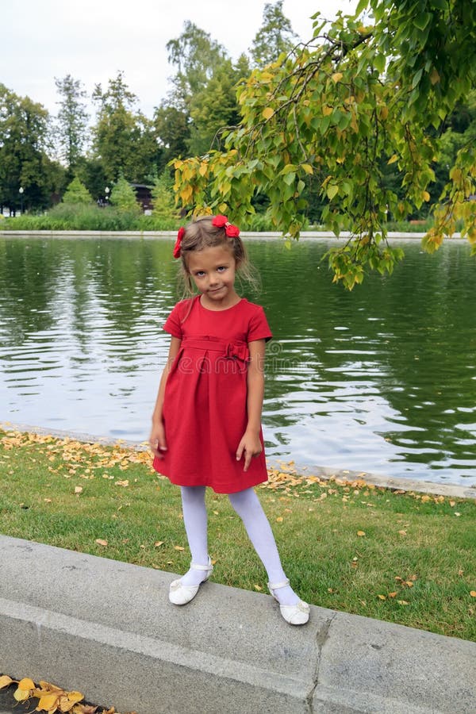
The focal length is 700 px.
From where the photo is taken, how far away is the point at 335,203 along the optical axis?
5.68 meters

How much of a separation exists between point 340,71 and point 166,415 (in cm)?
314

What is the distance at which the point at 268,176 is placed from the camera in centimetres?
445

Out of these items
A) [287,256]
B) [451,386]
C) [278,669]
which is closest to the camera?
[278,669]

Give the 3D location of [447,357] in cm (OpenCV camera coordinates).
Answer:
(416, 1, 1397)

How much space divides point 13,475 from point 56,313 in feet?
46.7

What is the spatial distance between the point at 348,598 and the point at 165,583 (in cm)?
97

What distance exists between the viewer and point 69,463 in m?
6.74

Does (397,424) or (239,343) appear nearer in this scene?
(239,343)

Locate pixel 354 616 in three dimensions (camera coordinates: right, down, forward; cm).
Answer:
(51, 113, 308)

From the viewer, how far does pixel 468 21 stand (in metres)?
3.83

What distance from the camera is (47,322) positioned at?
60.3ft

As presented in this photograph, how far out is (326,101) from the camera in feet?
15.8

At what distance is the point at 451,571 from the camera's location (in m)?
4.04

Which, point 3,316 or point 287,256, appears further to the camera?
point 287,256

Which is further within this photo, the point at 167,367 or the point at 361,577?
the point at 361,577

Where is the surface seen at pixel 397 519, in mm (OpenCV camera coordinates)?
(1203, 1227, 5312)

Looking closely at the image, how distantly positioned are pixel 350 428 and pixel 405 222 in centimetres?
4791

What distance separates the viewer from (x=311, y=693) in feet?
8.57

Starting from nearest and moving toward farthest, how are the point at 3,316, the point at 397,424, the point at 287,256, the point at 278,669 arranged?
the point at 278,669
the point at 397,424
the point at 3,316
the point at 287,256

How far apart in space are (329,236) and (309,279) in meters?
30.5

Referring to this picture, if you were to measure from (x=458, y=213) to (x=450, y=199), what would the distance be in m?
0.52

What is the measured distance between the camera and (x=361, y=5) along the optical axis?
157 inches
